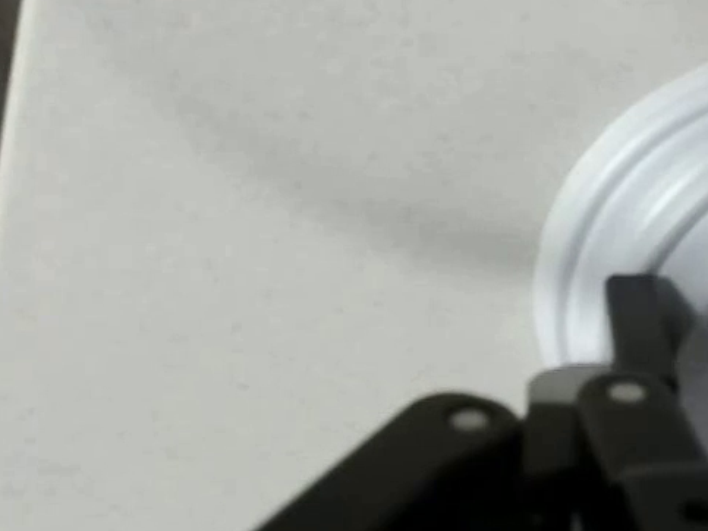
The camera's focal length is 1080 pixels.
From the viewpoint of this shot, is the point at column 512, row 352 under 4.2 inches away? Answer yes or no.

No

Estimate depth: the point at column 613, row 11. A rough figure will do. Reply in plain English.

I'd say 7 inches.

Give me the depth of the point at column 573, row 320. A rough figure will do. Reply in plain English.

Close to 7 inches.

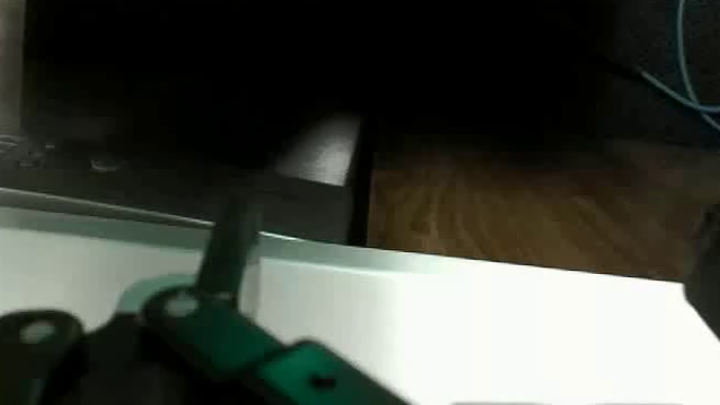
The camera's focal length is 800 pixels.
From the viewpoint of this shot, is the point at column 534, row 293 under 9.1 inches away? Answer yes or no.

No

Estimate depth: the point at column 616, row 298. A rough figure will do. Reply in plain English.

I'd say 15 inches.

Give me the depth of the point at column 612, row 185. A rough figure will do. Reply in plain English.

Close to 30 inches.

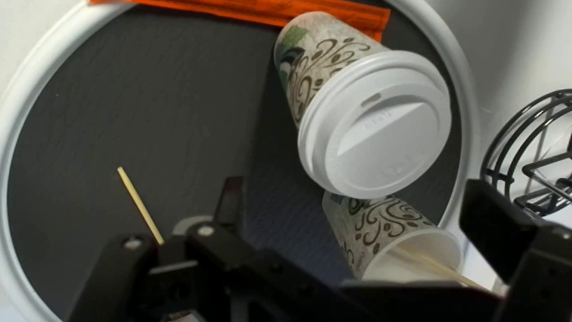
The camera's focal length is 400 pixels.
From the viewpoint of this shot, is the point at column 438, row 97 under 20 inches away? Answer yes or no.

Yes

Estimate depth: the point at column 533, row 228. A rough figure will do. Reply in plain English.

I'd say 5 inches.

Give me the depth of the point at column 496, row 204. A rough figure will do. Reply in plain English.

Close to 5 inches.

